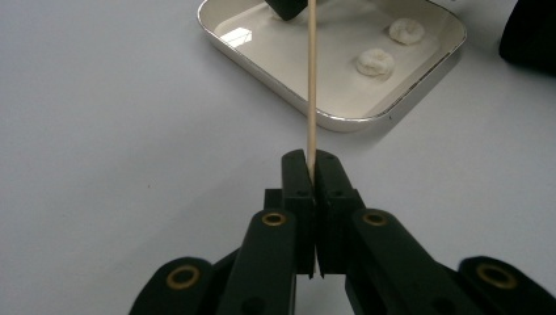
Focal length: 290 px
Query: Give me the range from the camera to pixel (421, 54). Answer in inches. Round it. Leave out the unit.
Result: 8
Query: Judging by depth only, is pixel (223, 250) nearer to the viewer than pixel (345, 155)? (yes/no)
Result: yes
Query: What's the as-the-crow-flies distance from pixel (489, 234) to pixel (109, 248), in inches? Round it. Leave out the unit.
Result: 7
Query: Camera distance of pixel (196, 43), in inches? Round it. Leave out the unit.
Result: 8
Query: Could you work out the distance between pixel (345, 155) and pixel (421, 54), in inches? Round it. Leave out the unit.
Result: 4
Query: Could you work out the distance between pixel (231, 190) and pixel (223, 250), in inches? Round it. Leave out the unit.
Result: 1
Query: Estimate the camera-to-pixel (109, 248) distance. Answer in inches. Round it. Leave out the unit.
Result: 5
